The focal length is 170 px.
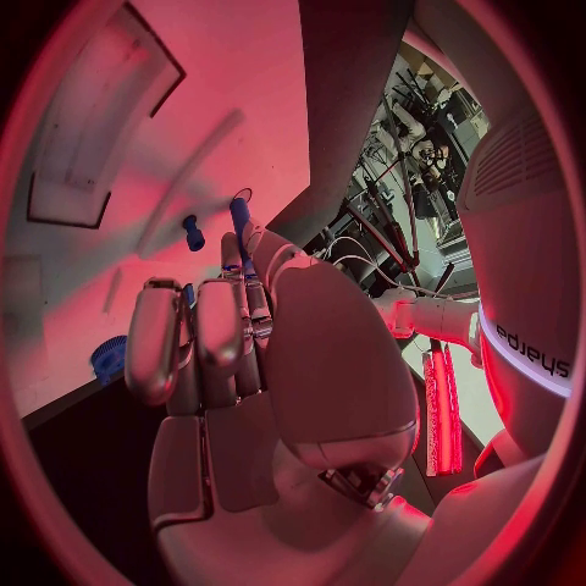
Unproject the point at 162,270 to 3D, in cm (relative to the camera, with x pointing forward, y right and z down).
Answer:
(12.9, -12.0, -1.7)

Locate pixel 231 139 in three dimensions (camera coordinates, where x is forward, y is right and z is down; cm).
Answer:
(8.4, -3.7, -7.8)

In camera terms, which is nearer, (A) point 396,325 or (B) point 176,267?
(B) point 176,267

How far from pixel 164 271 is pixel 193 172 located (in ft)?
0.297

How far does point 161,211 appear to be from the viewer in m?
0.085

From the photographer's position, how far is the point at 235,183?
11.8 cm

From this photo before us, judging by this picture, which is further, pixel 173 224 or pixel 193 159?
pixel 173 224

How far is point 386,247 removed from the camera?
576 millimetres

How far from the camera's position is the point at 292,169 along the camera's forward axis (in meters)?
0.163

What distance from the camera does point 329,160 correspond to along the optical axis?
8.06 inches

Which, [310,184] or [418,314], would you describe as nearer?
[310,184]

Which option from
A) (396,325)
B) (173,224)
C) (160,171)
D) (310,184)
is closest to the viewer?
(160,171)

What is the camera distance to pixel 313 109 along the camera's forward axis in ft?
0.350

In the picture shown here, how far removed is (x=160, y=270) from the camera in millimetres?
127

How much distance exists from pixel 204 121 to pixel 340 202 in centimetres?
47.3

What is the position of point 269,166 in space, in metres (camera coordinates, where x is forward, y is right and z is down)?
(0.133, -0.018, -0.093)

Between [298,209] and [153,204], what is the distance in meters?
0.244

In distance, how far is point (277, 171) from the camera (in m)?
0.148

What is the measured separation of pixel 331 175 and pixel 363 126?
91 mm

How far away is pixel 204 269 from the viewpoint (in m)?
0.196

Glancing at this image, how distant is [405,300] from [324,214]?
0.311m

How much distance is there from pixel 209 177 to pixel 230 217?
0.057 metres

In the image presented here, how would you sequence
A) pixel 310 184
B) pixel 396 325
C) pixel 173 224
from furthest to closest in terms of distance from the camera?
1. pixel 396 325
2. pixel 310 184
3. pixel 173 224
